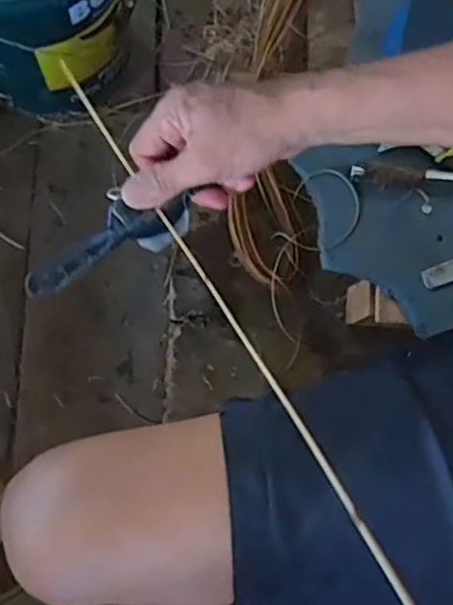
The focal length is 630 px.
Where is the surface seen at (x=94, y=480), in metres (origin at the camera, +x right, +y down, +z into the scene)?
(-0.080, 0.108, 0.380)

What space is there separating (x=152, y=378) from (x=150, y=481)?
48.9 cm

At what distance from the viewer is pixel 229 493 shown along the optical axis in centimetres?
38.5

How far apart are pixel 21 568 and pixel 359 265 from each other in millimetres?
492

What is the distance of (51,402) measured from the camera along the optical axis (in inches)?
33.42

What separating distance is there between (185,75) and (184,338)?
0.445m

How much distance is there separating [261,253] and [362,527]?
55.4 centimetres

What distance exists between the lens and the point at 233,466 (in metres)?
0.390

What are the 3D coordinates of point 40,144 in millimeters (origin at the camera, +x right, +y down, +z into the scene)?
(-291, -246, 968)

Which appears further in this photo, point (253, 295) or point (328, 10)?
point (328, 10)

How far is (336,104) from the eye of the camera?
39.0 cm

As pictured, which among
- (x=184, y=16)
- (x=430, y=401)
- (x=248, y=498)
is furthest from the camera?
(x=184, y=16)

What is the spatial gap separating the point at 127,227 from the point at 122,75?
65.6cm

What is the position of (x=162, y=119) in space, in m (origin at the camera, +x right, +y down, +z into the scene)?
(-0.044, -0.124, 0.421)

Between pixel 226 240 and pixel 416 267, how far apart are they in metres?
0.283

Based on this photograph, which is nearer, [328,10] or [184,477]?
[184,477]

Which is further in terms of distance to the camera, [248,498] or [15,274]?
[15,274]

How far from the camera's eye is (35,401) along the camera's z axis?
849mm

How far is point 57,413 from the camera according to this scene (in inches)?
33.24

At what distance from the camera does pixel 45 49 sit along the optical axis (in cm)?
82.5

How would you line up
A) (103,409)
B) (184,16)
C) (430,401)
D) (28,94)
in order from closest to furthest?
(430,401)
(103,409)
(28,94)
(184,16)

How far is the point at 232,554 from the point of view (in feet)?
1.278

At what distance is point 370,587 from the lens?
1.338 ft
